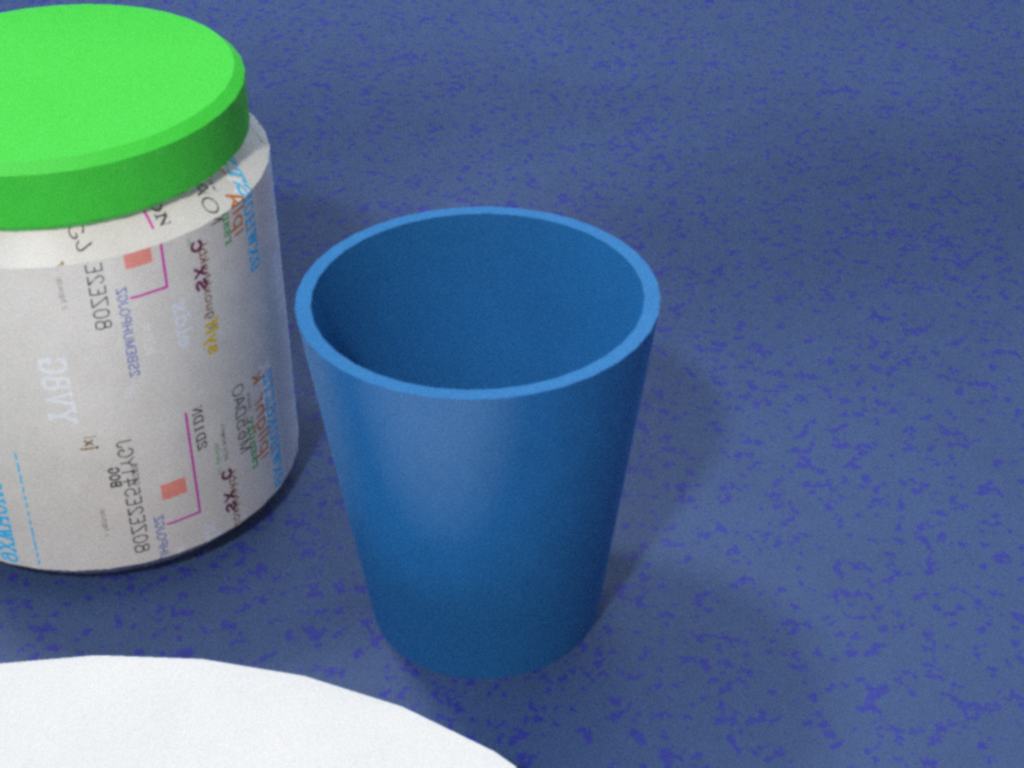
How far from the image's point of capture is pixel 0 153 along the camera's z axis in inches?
12.94

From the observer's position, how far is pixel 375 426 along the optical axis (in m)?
0.32

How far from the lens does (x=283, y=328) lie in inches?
15.35

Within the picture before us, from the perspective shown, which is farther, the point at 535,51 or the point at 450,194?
the point at 535,51

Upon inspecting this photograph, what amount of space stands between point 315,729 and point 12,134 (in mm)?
128

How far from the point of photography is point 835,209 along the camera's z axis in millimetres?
516

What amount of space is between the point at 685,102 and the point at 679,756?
0.960 ft

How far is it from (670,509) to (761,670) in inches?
2.16

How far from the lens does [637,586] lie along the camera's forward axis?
0.38m

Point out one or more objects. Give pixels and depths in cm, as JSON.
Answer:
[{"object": "cup", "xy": [480, 469], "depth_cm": 31.5}]

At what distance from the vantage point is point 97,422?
35.5 centimetres

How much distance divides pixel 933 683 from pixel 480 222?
13.2 cm

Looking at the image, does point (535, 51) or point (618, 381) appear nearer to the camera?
point (618, 381)

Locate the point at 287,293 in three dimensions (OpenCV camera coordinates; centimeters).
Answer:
(-6.2, -2.5, 48.1)

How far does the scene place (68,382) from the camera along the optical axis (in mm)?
348

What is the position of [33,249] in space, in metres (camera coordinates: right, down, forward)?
(-0.092, -0.026, 0.334)

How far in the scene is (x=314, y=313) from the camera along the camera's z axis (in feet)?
1.09

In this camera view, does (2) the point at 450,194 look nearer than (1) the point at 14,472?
No
